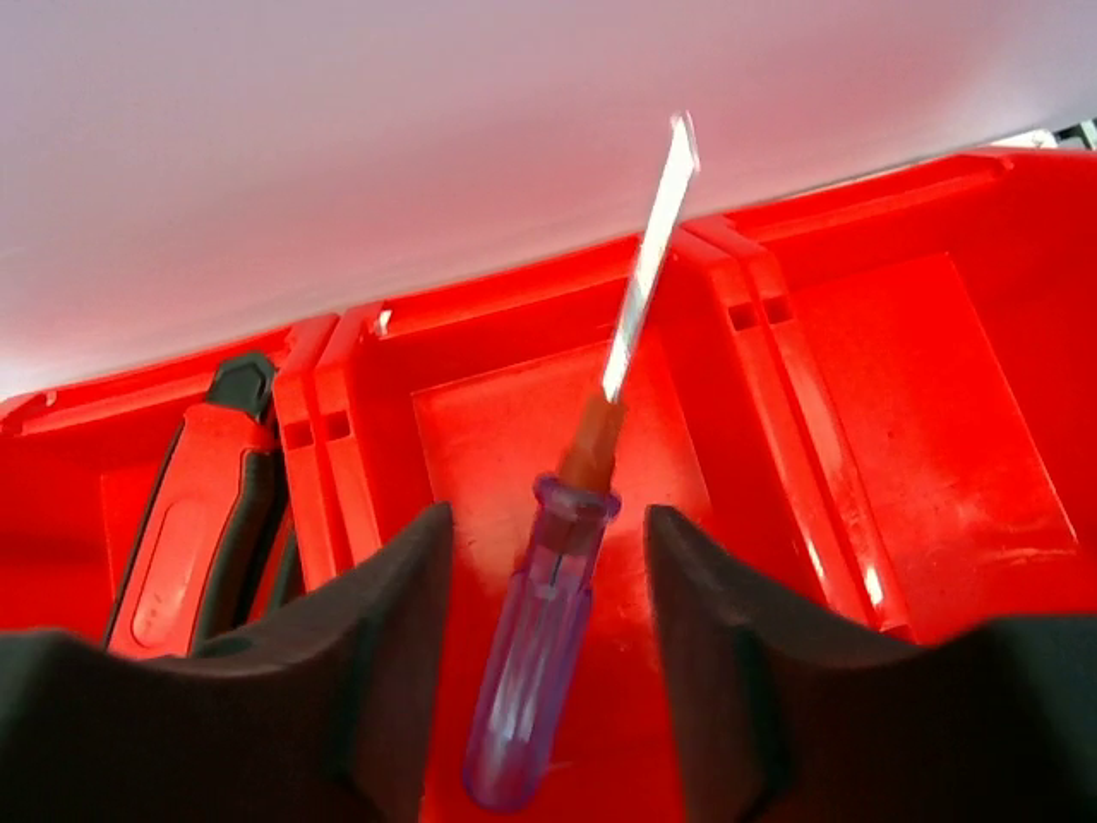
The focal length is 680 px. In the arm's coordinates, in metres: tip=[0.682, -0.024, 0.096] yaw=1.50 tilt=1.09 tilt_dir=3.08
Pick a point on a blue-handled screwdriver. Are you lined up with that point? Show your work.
Blue-handled screwdriver: pixel (535, 660)
Going straight down, the gripper lands at: (548, 523)
Offset right in the image ≈ -0.003 m
Offset up in the image ≈ -0.030 m
Image right, in the arm's axes = (cos(yaw), sin(yaw)) = (cos(1.50), sin(1.50)) = (0.071, 0.997)
Image up, in the arm's axes = (-sin(yaw), cos(yaw)) = (-0.997, 0.071)
Move = offset right × image right + offset up × image up = -0.003 × (0.071, 0.997) + (-0.030) × (-0.997, 0.071) = (0.030, -0.005) m
New position = tip + move = (0.682, -0.024) + (0.030, -0.005) = (0.712, -0.029) m
Length of the move = √(0.030² + (-0.005)²) = 0.030 m
Lined up (within 0.02 m)? 0.030 ≥ 0.02, so no
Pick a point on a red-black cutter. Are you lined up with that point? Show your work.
Red-black cutter: pixel (189, 532)
Going straight down, the gripper lands at: (548, 523)
Offset right in the image ≈ -0.107 m
Offset up in the image ≈ 0.002 m
Image right, in the arm's axes = (cos(yaw), sin(yaw)) = (cos(1.50), sin(1.50)) = (0.071, 0.997)
Image up, in the arm's axes = (-sin(yaw), cos(yaw)) = (-0.997, 0.071)
Move = offset right × image right + offset up × image up = -0.107 × (0.071, 0.997) + 0.002 × (-0.997, 0.071) = (-0.010, -0.107) m
New position = tip + move = (0.682, -0.024) + (-0.010, -0.107) = (0.672, -0.131) m
Length of the move = √((-0.010)² + (-0.107)²) = 0.107 m
Lined up (within 0.02 m)? 0.107 ≥ 0.02, so no
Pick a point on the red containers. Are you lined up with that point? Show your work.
Red containers: pixel (892, 395)
Going straight down, the gripper lands at: (548, 523)
Offset right in the image ≈ 0.125 m
Offset up in the image ≈ 0.054 m
Image right, in the arm's axes = (cos(yaw), sin(yaw)) = (cos(1.50), sin(1.50)) = (0.071, 0.997)
Image up, in the arm's axes = (-sin(yaw), cos(yaw)) = (-0.997, 0.071)
Move = offset right × image right + offset up × image up = 0.125 × (0.071, 0.997) + 0.054 × (-0.997, 0.071) = (-0.045, 0.128) m
New position = tip + move = (0.682, -0.024) + (-0.045, 0.128) = (0.637, 0.104) m
Length of the move = √((-0.045)² + 0.128²) = 0.136 m
Lined up (within 0.02 m)? 0.136 ≥ 0.02, so no
